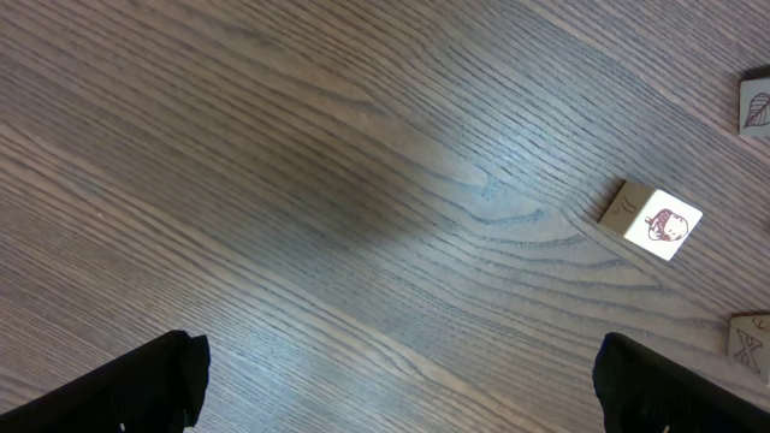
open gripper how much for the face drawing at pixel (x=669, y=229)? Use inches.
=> 0.8
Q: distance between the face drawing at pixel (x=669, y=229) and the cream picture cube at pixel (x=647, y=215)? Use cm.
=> 1.4
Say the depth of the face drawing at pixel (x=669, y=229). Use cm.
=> 20.6
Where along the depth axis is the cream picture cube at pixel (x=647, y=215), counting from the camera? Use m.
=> 0.206
